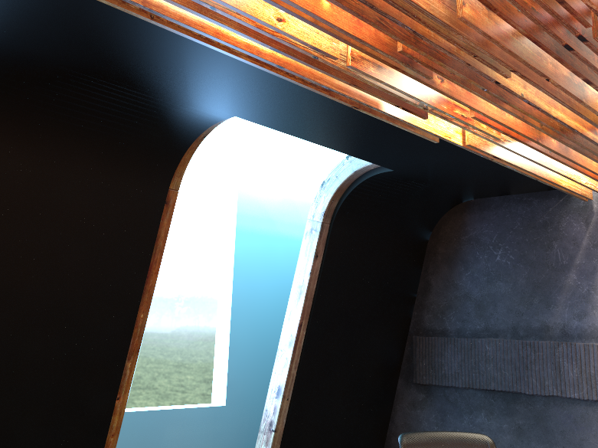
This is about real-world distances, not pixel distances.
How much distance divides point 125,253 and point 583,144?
3.00 m

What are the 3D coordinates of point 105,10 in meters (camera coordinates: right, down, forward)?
(-0.84, -0.92, 2.80)

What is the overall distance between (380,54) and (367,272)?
3618 mm

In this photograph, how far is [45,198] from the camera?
397 centimetres

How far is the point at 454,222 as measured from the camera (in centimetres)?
682

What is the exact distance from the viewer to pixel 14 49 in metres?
3.25

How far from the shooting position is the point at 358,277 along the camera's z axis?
627 cm

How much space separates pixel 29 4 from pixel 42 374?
2370mm

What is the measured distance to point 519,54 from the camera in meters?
2.88

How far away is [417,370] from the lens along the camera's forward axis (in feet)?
22.6

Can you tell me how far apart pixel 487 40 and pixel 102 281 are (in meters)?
2.82

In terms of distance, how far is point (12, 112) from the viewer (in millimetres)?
3655

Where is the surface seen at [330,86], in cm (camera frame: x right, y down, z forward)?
(16, -70, 335)

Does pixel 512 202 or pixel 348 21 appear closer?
pixel 348 21

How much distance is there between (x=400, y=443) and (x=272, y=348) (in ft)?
10.6

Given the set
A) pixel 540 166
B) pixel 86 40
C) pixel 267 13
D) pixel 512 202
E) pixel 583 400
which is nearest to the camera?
pixel 267 13

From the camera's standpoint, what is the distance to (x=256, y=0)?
2.59 m

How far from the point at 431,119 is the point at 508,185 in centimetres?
224

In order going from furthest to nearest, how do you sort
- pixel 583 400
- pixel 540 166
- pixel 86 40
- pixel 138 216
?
pixel 583 400
pixel 540 166
pixel 138 216
pixel 86 40

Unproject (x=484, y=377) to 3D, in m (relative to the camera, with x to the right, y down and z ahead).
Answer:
(1.69, 1.38, 6.40)

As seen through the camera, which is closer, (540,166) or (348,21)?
(348,21)

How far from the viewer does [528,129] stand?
4081 millimetres
